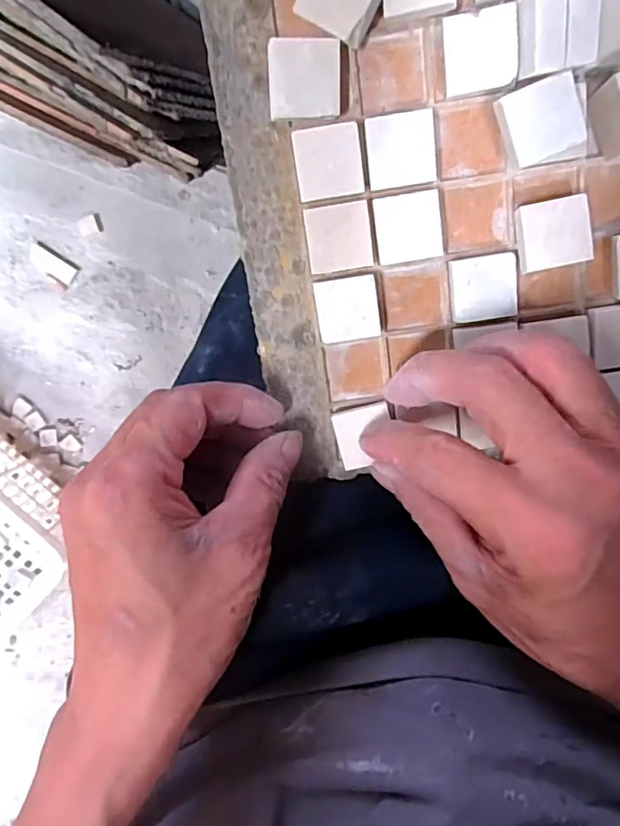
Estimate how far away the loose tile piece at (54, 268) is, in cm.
83.4
